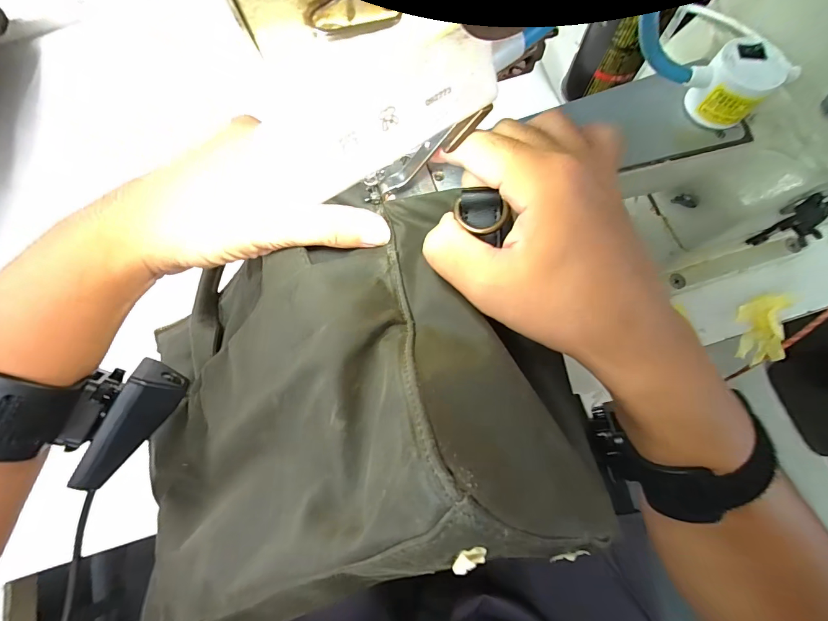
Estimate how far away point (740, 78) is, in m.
0.206
